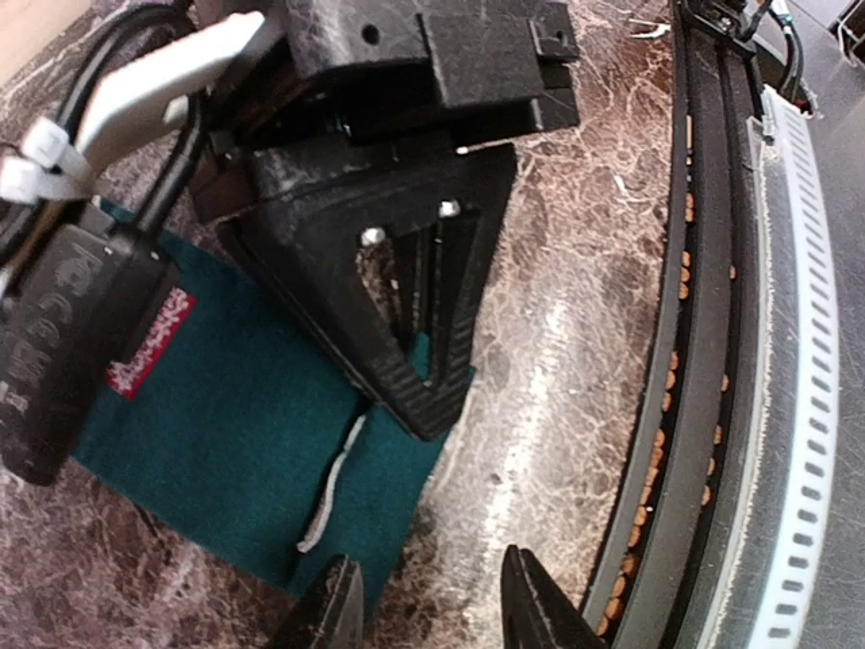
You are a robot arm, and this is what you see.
To grasp the dark teal-green fabric sock, the jaws have to slide left.
In camera coordinates, the dark teal-green fabric sock has a depth of 12.9cm.
